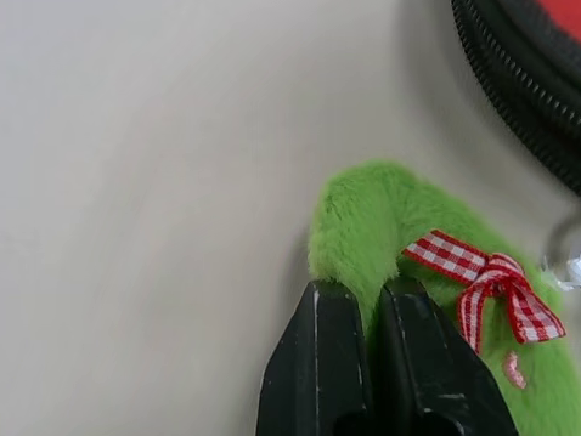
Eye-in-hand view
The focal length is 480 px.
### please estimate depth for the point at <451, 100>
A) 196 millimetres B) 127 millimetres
B

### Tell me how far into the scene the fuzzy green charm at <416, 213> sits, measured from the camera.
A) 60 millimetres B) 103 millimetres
B

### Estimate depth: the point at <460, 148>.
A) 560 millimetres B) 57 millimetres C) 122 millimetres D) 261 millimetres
C

